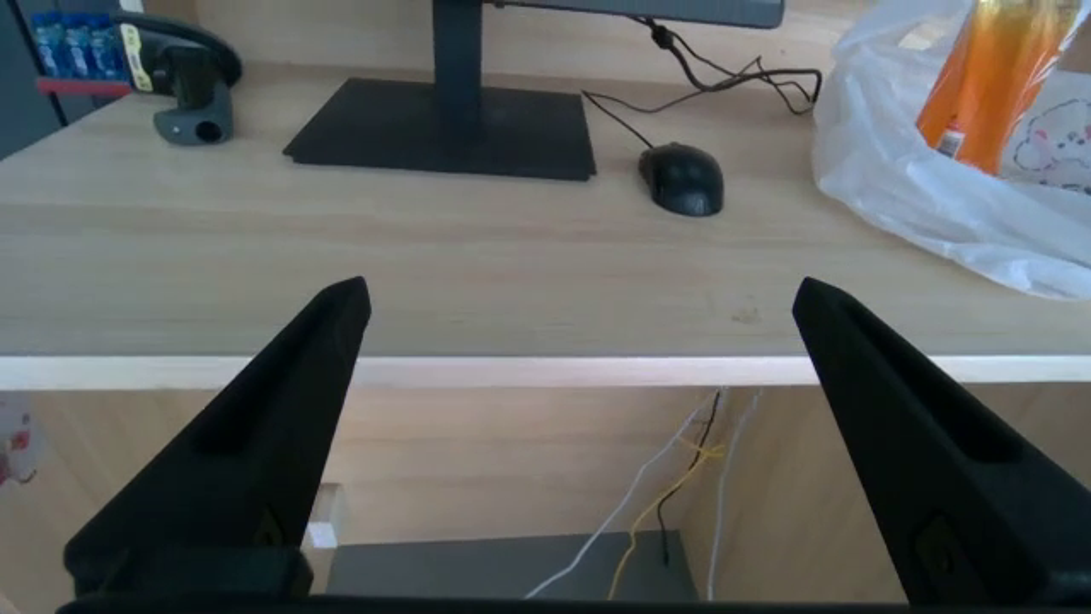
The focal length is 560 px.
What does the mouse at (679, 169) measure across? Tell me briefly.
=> 2.1in, roughly.
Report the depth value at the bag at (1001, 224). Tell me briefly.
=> About 13.4in.
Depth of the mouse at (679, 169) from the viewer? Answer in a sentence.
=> I'd estimate 15.5in.
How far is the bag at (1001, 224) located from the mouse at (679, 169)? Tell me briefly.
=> Best guess: 7.7in.
